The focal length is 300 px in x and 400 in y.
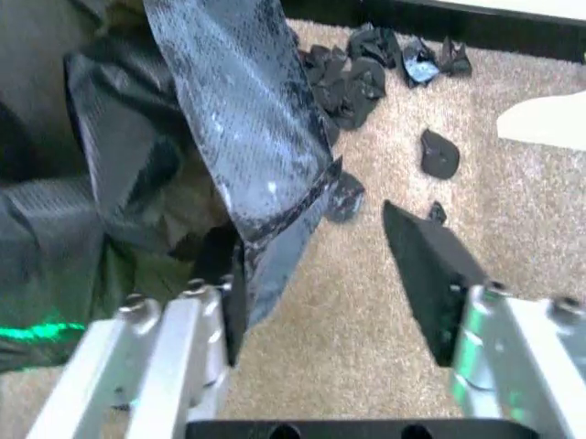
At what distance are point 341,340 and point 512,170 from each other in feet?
1.137

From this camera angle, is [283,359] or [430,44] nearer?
[283,359]

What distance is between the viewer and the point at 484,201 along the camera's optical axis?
0.454 meters

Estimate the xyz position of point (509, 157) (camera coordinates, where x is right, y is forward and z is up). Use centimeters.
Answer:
(35.9, 47.8, 7.7)

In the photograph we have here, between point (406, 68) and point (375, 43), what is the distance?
0.065m

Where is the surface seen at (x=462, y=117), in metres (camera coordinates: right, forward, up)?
(0.299, 0.508, 0.134)

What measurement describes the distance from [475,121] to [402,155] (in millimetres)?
144

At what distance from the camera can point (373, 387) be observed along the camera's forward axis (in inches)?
14.81

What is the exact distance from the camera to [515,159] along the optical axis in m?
0.476

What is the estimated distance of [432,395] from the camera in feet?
1.211

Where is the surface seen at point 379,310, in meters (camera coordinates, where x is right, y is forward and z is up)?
(0.124, 0.407, -0.093)

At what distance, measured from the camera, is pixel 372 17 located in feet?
1.798

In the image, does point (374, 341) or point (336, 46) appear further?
point (336, 46)

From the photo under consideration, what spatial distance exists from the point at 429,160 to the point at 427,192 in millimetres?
44

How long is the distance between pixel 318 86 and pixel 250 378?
0.360 m

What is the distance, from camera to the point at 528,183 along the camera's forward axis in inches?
18.14

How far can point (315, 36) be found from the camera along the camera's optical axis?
1.845 feet

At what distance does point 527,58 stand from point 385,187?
1.147 ft

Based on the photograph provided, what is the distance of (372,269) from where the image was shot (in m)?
0.426

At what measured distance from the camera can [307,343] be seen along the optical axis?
0.399 metres

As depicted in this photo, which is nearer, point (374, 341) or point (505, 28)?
point (374, 341)
